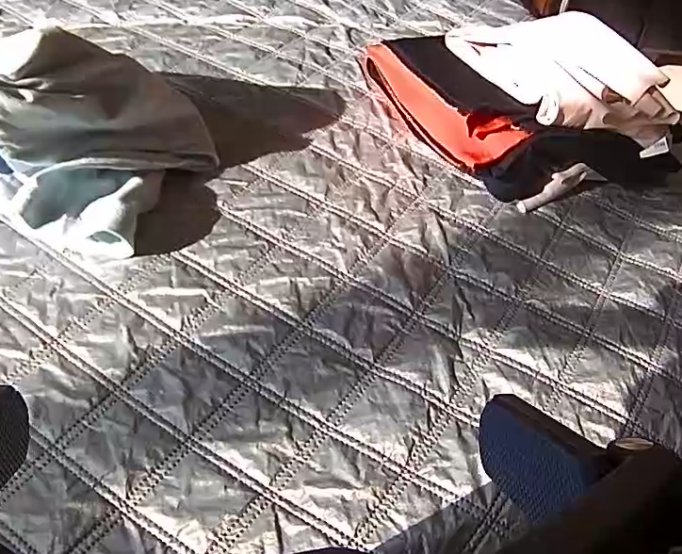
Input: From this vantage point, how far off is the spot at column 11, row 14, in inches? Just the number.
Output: 24.2
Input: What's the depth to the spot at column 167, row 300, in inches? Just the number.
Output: 16.1
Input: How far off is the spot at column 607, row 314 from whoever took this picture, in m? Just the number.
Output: 0.450
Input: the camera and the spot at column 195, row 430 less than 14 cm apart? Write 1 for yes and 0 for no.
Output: 0
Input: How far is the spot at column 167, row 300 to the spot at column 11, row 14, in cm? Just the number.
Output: 41.1
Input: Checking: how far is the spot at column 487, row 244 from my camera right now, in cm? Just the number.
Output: 48.1
